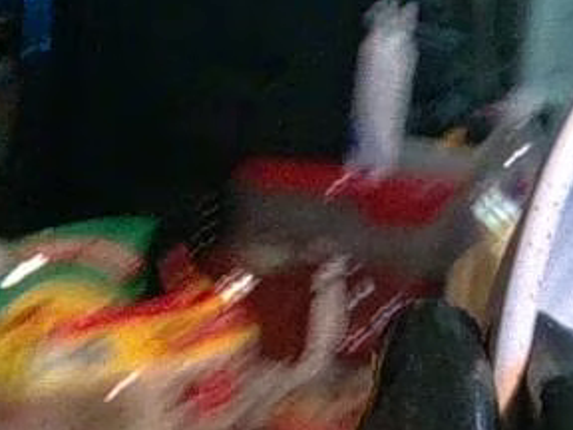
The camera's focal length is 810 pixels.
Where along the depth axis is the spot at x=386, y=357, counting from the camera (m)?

0.078 m

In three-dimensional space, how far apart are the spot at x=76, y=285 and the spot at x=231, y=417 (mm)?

125 mm

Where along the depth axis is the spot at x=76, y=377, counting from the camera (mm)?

441 mm

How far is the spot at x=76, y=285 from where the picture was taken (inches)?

20.5 in

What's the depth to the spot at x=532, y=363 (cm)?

7.7 cm

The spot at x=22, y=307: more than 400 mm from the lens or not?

yep

